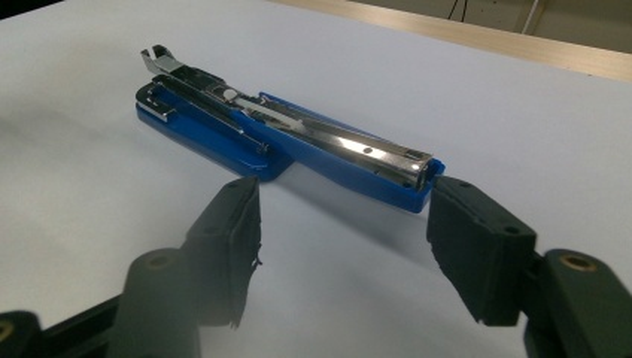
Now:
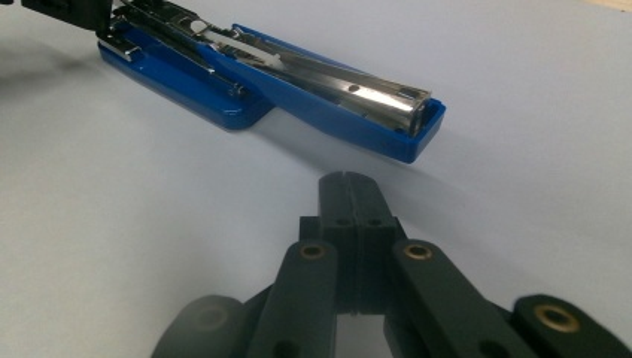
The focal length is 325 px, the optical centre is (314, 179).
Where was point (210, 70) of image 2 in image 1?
[240, 131]
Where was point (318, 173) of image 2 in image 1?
[336, 221]
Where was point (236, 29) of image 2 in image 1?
[262, 96]
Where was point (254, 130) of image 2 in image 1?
[278, 182]
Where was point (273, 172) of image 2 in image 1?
[296, 220]
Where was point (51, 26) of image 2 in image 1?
[92, 88]
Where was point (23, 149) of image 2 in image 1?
[71, 200]
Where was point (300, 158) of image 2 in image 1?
[319, 208]
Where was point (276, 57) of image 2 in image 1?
[299, 122]
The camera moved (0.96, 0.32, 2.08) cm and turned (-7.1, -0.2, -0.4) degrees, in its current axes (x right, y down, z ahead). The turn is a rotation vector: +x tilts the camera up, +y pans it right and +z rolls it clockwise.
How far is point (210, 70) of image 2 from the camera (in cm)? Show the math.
Same point in image 1: (240, 131)
Lens distortion: small
Without the rotation = (240, 131) rotated by (7.1, 0.2, 0.4) degrees = (240, 88)
Shift in x = 240 - 210 = 30 px
Pixels from centre = 240 - 314 = -74 px
Depth = (focal length · move right - pixels from centre · move ahead) / shift = (325 · 0.96 - (-74) · 2.08) / 30 = (312 - (-153.92)) / 30 = 465.92 / 30 = 15.5 cm
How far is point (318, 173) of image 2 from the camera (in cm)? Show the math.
Same point in image 1: (336, 221)
Lens distortion: small
Without the rotation = (336, 221) rotated by (7.1, 0.2, 0.4) degrees = (337, 181)
Shift in x = 337 - 318 = 19 px
Pixels from centre = 337 - 314 = 23 px
Depth = (focal length · move right - pixels from centre · move ahead) / shift = (325 · 0.96 - 23 · 2.08) / 19 = (312 - 47.84) / 19 = 264.16 / 19 = 13.9 cm
